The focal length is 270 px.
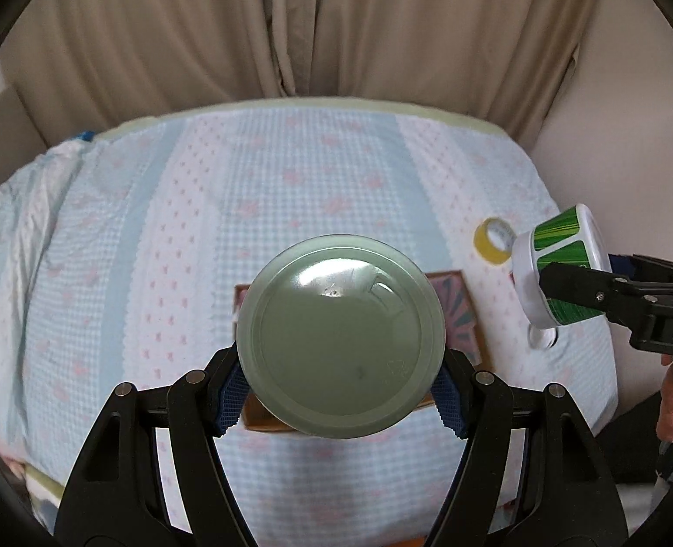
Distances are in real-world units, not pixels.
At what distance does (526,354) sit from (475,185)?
1.355 ft

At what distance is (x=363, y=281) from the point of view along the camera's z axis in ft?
0.307

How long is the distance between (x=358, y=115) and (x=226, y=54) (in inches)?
16.96

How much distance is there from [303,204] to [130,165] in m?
0.493

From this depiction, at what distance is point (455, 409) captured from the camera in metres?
0.073

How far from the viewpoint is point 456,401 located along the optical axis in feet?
0.247

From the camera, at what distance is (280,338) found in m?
0.088

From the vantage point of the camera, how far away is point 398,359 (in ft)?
0.287

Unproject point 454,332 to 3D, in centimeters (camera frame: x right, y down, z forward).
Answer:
(17.6, 9.0, 36.6)

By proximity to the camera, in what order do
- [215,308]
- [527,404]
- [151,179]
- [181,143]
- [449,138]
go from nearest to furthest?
[527,404] → [215,308] → [151,179] → [181,143] → [449,138]

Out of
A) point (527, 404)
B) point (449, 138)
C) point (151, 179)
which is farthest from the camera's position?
point (449, 138)

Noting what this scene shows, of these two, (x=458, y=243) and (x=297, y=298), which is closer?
(x=297, y=298)

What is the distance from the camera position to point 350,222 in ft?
1.567

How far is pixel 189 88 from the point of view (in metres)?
0.562

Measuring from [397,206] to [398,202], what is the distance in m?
0.011

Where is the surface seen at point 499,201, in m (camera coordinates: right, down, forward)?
(0.406, -0.174, 0.557)

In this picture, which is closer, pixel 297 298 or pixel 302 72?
pixel 297 298

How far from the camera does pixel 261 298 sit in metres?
0.091

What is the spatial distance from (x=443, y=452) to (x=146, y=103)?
1146mm

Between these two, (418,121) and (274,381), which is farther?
(418,121)

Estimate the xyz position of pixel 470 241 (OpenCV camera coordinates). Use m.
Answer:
(0.272, -0.063, 0.493)

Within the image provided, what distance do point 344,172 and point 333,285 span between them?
0.486m

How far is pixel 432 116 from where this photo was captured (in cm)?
67.9
